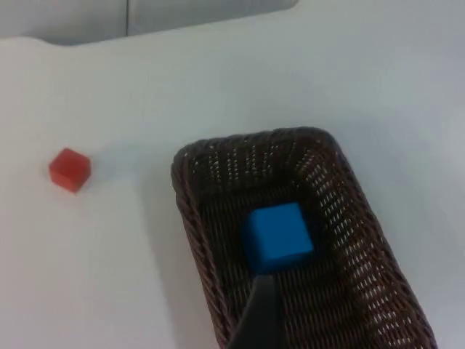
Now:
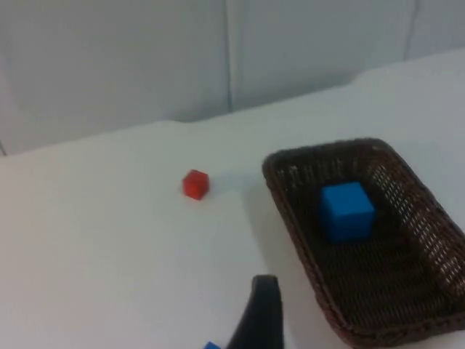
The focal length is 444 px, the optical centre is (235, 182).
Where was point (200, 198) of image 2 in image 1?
[75, 190]
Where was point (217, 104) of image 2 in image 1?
[107, 19]
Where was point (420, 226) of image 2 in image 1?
[358, 259]
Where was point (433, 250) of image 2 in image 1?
[368, 292]
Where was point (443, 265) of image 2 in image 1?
[377, 315]
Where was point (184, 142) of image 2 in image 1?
[55, 82]
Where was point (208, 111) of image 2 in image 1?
[93, 28]
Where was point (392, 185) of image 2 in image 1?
[331, 195]
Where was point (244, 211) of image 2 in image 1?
[141, 214]
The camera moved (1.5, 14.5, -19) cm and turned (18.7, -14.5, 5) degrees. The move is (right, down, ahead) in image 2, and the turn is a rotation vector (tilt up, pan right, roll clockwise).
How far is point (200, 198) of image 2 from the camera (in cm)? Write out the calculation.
Same point in image 1: (75, 190)
Lens distortion: small
With the camera's turn undone = (75, 190) rotated by (-18.7, 14.5, -5) degrees = (196, 346)
Parallax in y = 346 - 198 = 148 px
Pixels from centre = 346 - 182 = 164 px
Depth = (focal length · move down - pixels from centre · move ahead) / parallax = (444 · 14.5 - 164 · (-19)) / 148 = (6438 - (-3116)) / 148 = 9554 / 148 = 64.6 cm
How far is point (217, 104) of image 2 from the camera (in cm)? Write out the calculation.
Same point in image 1: (107, 19)
Lens distortion: small
With the camera's turn undone = (107, 19) rotated by (-18.7, 14.5, -5) degrees = (221, 180)
Parallax in y = 180 - 104 = 76 px
Pixels from centre = 180 - 182 = -2 px
Depth = (focal length · move down - pixels from centre · move ahead) / parallax = (444 · 14.5 - (-2) · (-19)) / 76 = (6438 - 38) / 76 = 6400 / 76 = 84.2 cm
